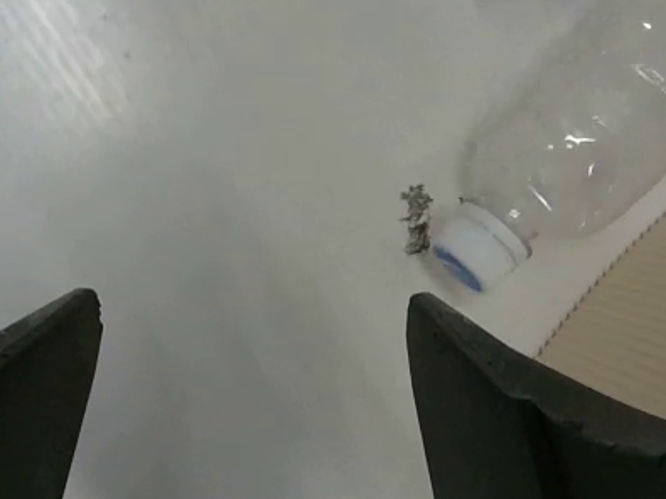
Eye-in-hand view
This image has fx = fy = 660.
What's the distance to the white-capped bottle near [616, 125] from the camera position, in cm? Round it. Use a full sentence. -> The distance between the lens and the white-capped bottle near [616, 125] is 26 centimeters.
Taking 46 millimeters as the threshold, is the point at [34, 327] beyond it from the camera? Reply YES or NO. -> YES.
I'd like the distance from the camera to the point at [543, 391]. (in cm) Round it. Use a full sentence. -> The point at [543, 391] sits 9 centimeters from the camera.
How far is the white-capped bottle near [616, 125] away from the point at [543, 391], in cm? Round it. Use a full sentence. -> Going straight from the white-capped bottle near [616, 125] to the point at [543, 391] covers 20 centimeters.
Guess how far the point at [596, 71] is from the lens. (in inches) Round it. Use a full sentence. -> The range from the camera to the point at [596, 71] is 11 inches.
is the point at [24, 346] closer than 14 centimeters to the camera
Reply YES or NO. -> YES.
